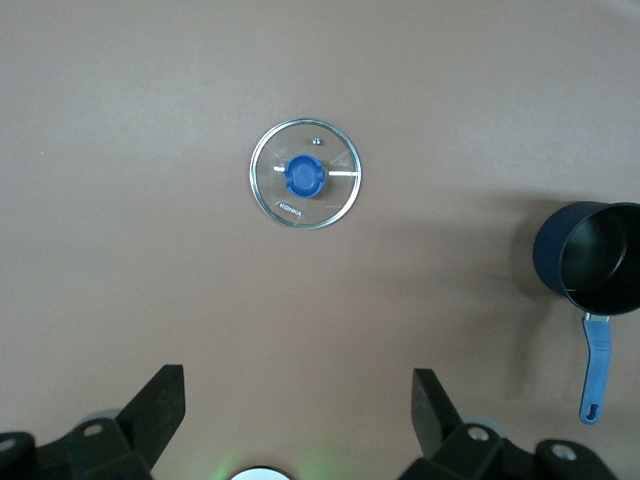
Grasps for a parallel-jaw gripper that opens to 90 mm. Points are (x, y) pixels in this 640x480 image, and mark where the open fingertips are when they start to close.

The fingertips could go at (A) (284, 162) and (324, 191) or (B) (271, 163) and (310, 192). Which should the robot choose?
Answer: A

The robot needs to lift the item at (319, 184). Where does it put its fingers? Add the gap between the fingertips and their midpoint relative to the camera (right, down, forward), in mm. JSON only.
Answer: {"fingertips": [[288, 153], [321, 197]], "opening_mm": 81, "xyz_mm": [-27, -103, 583]}

